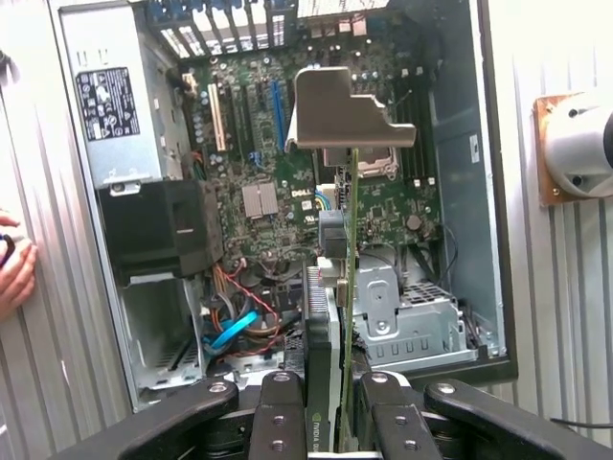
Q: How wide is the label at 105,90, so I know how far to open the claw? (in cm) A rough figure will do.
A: 5cm.
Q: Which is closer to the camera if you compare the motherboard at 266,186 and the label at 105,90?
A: The label.
